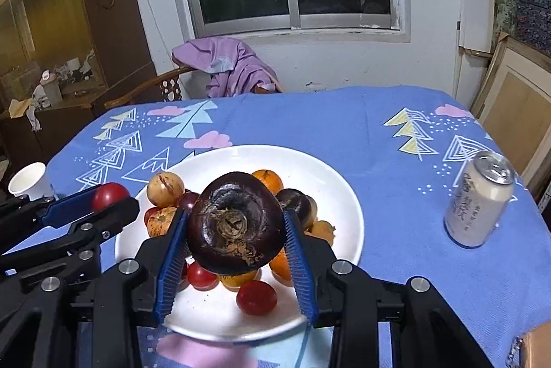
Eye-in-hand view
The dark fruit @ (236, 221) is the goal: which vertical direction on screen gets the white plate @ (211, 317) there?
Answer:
up
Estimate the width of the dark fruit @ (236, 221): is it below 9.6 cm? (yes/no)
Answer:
yes
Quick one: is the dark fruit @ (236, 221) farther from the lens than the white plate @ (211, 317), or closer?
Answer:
closer
